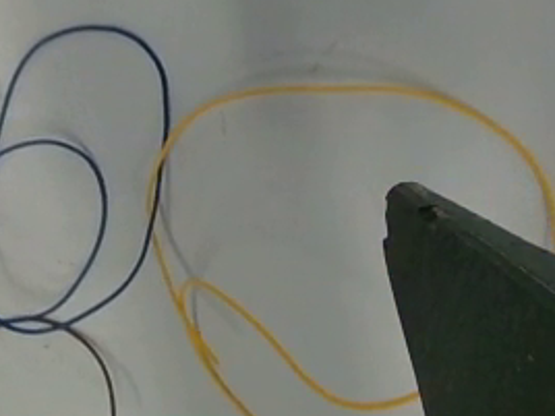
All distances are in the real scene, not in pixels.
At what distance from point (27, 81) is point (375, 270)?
153 mm

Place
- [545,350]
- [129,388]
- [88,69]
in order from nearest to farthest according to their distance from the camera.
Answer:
[545,350], [88,69], [129,388]

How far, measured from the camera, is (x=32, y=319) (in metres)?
0.34

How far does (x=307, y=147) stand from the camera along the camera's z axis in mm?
294

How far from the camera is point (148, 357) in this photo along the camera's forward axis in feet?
1.07

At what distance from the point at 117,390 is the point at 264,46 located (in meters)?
0.15

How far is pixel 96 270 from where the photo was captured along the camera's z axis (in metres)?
0.33

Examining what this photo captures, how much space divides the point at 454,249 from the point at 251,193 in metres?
0.18

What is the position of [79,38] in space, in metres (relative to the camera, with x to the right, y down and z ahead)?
(-0.077, -0.066, 0.306)

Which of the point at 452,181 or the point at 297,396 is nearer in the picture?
the point at 452,181

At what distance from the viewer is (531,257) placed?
113mm

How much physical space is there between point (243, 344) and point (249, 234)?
4.3 cm

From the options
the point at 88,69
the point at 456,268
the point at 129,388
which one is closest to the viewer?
the point at 456,268

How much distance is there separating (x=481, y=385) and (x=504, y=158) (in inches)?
6.94

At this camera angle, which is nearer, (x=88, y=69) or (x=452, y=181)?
(x=452, y=181)

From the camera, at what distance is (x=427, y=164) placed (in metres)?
0.29

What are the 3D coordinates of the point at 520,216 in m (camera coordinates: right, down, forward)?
(0.079, 0.002, 0.283)

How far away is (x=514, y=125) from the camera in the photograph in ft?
0.91

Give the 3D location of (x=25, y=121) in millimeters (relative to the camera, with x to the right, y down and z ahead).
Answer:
(-102, -35, 319)

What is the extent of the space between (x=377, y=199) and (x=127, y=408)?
0.13 meters

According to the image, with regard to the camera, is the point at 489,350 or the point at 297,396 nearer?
the point at 489,350

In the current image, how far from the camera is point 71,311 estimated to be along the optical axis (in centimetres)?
33.2

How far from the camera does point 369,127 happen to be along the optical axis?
28.8 centimetres
